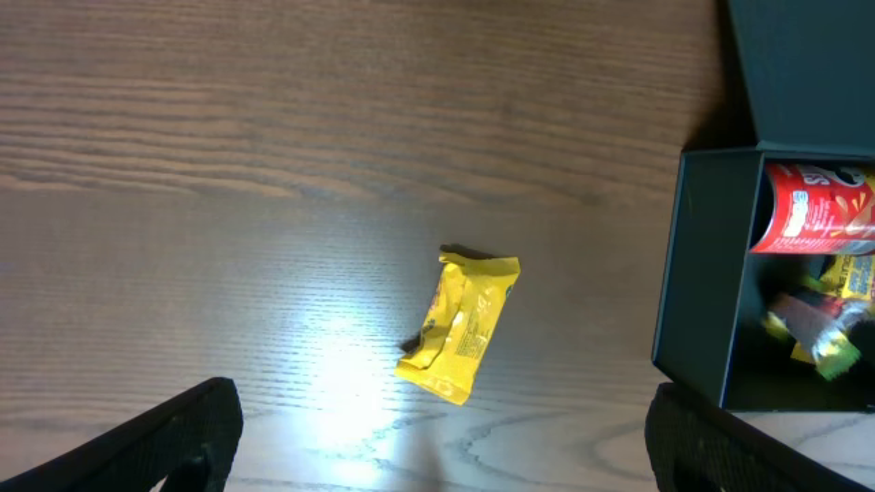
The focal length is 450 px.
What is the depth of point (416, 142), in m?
0.338
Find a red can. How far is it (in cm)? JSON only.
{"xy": [822, 223], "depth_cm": 29.7}
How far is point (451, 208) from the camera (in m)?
0.348
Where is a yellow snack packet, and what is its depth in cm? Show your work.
Location: (439, 366)
Edge pixels: (429, 390), (481, 260)
Size in the image = √((481 - 429)² + (390 - 260)²) = 140 px
Real size ≈ 11.0 cm
Depth = focal length × real size / size in the image = 450 × 11.0 / 140 = 35.4 cm
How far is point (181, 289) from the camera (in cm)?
34.5
